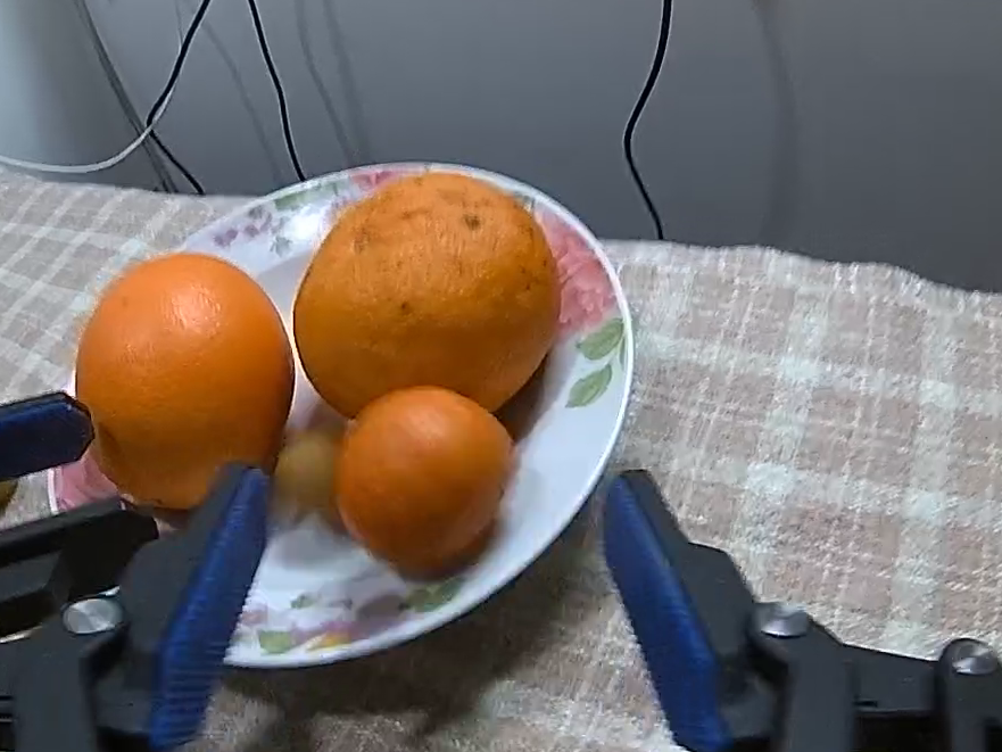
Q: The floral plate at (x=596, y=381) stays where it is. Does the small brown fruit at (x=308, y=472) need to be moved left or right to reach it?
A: right
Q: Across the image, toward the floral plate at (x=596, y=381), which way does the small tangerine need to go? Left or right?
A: right
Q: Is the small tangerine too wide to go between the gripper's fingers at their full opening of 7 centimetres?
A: No
